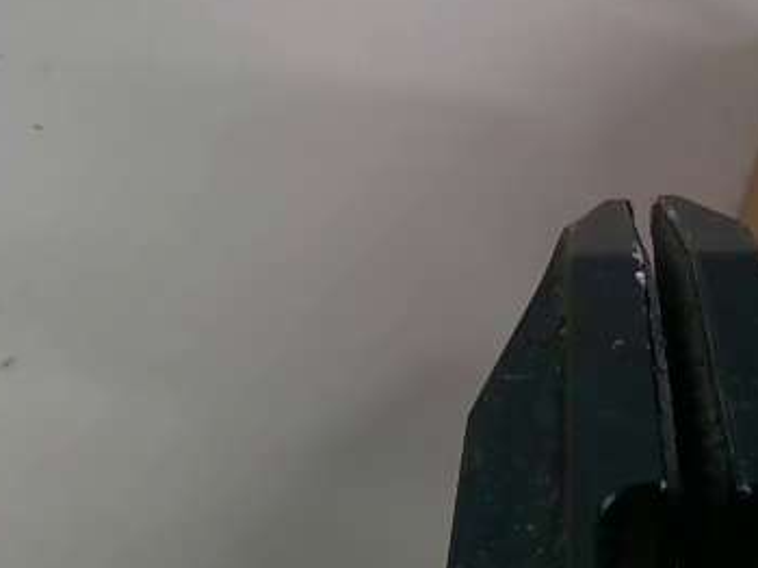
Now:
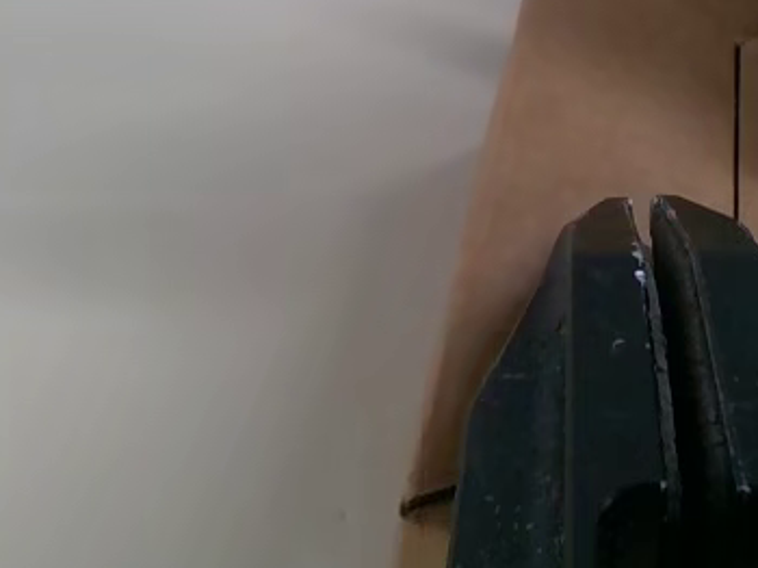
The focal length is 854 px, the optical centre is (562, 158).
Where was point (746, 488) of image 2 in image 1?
on the gripper
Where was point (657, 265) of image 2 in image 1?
on the gripper
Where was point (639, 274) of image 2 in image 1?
on the gripper
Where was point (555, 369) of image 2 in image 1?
on the gripper
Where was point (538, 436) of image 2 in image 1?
on the gripper
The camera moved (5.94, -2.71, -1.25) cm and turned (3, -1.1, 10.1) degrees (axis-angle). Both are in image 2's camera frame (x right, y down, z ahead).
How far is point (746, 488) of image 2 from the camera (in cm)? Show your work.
Match in image 1: it moves with the camera, so can't triangulate
Depth by eye ≈ 5.6 cm
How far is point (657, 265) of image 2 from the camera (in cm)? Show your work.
Match in image 1: it moves with the camera, so can't triangulate
Depth by eye ≈ 8.1 cm
